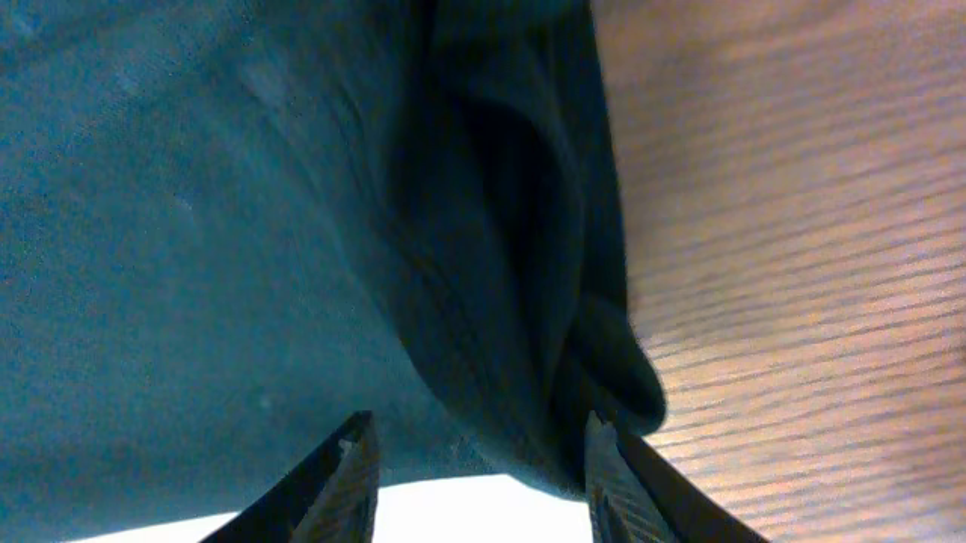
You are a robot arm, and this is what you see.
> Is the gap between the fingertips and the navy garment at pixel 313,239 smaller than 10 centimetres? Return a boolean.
true
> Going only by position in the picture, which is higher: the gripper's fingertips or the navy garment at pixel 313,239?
the navy garment at pixel 313,239
